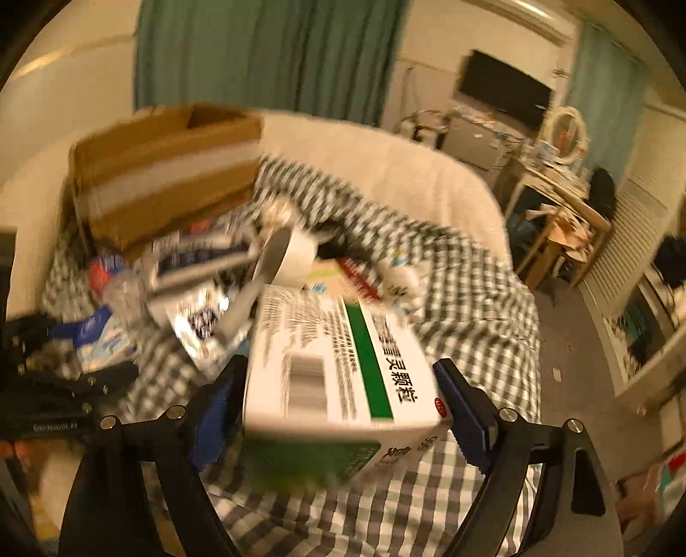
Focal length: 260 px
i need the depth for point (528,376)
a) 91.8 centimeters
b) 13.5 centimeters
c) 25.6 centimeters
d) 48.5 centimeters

c

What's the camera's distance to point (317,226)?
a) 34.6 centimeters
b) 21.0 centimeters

a

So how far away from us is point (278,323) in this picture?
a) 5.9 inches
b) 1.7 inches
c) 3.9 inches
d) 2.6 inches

c

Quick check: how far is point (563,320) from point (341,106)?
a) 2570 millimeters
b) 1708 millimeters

a

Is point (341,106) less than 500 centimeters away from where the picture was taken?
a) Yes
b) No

a

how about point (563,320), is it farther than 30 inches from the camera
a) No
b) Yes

b

